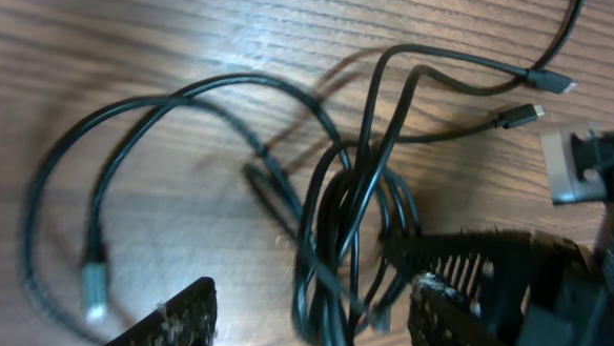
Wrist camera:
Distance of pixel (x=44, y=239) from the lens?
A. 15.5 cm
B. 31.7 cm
A
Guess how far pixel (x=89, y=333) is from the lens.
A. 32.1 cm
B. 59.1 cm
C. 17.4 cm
C
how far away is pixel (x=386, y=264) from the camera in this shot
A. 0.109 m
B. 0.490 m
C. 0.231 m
C
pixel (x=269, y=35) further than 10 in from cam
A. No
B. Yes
A
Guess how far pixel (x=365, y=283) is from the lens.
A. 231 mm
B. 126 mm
A
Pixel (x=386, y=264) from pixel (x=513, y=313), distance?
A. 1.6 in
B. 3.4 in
B
